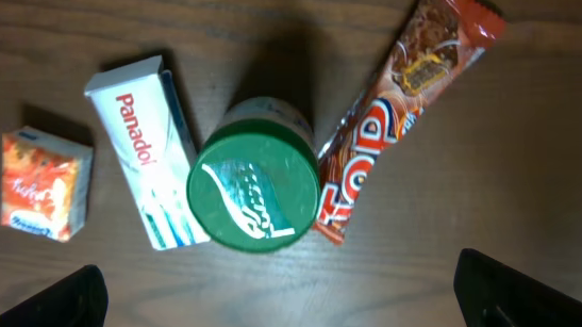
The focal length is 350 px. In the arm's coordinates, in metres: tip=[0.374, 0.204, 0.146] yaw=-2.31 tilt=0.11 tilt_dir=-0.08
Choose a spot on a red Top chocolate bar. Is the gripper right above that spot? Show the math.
Red Top chocolate bar: pixel (403, 104)
Going straight down, the gripper lands at: (282, 184)
Error right in the image ≈ 0.069 m
Error up in the image ≈ 0.027 m
Image right, in the arm's axes = (cos(yaw), sin(yaw)) = (cos(-2.31), sin(-2.31)) = (-0.674, -0.739)
Image up, in the arm's axes = (-sin(yaw), cos(yaw)) = (0.739, -0.674)
Move = error right · image right + error up · image up = 0.069 · (-0.674, -0.739) + 0.027 · (0.739, -0.674) = (-0.027, -0.069) m
Target = tip + move = (0.374, 0.204) + (-0.027, -0.069) = (0.347, 0.135) m
Length of the move = √((-0.027)² + (-0.069)²) = 0.074 m
Lined up (within 0.02 m)? 0.074 ≥ 0.02, so no
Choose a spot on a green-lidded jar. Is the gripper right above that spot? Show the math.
Green-lidded jar: pixel (253, 190)
Going straight down, the gripper lands at: (282, 184)
Error right in the image ≈ -0.014 m
Error up in the image ≈ -0.003 m
Image right, in the arm's axes = (cos(yaw), sin(yaw)) = (cos(-2.31), sin(-2.31)) = (-0.674, -0.739)
Image up, in the arm's axes = (-sin(yaw), cos(yaw)) = (0.739, -0.674)
Move = error right · image right + error up · image up = -0.014 · (-0.674, -0.739) + (-0.003) · (0.739, -0.674) = (0.007, 0.012) m
Target = tip + move = (0.374, 0.204) + (0.007, 0.012) = (0.381, 0.216) m
Length of the move = √(0.007² + 0.012²) = 0.014 m
Lined up (within 0.02 m)? 0.014 < 0.02, so yes
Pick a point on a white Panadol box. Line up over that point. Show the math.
White Panadol box: pixel (144, 151)
Going straight down, the gripper lands at: (282, 184)
Error right in the image ≈ -0.093 m
Error up in the image ≈ -0.006 m (as if seen from straight overhead; perspective puts the point's pixel above the landing spot)
Image right, in the arm's axes = (cos(yaw), sin(yaw)) = (cos(-2.31), sin(-2.31)) = (-0.674, -0.739)
Image up, in the arm's axes = (-sin(yaw), cos(yaw)) = (0.739, -0.674)
Move = error right · image right + error up · image up = -0.093 · (-0.674, -0.739) + (-0.006) · (0.739, -0.674) = (0.058, 0.073) m
Target = tip + move = (0.374, 0.204) + (0.058, 0.073) = (0.432, 0.277) m
Length of the move = √(0.058² + 0.073²) = 0.093 m
Already lined up (within 0.02 m)? 0.093 ≥ 0.02, so no
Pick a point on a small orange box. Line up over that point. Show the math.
Small orange box: pixel (44, 185)
Going straight down, the gripper lands at: (282, 184)
Error right in the image ≈ -0.164 m
Error up in the image ≈ -0.031 m
Image right, in the arm's axes = (cos(yaw), sin(yaw)) = (cos(-2.31), sin(-2.31)) = (-0.674, -0.739)
Image up, in the arm's axes = (-sin(yaw), cos(yaw)) = (0.739, -0.674)
Move = error right · image right + error up · image up = -0.164 · (-0.674, -0.739) + (-0.031) · (0.739, -0.674) = (0.088, 0.142) m
Target = tip + move = (0.374, 0.204) + (0.088, 0.142) = (0.462, 0.346) m
Length of the move = √(0.088² + 0.142²) = 0.167 m
Already lined up (within 0.02 m)? 0.167 ≥ 0.02, so no
